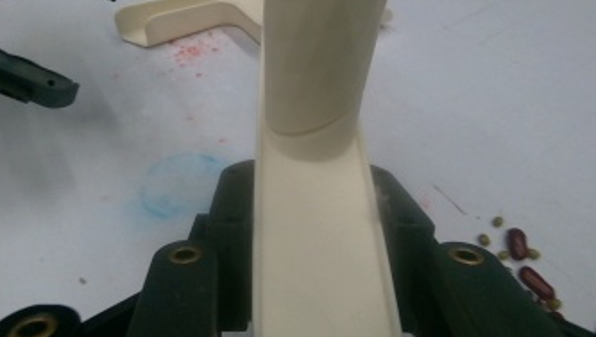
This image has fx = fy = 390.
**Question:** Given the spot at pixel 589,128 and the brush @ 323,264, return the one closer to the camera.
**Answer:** The brush @ 323,264 is the nearer one.

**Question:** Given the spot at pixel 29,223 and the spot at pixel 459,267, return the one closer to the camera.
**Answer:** The spot at pixel 459,267 is the nearer one.

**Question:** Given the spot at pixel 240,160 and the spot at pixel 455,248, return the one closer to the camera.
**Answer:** The spot at pixel 455,248 is the nearer one.

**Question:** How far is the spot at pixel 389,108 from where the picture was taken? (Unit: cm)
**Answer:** Close to 24.7 centimeters.

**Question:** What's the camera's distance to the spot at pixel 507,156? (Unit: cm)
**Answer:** Somewhere near 22.1 centimeters.

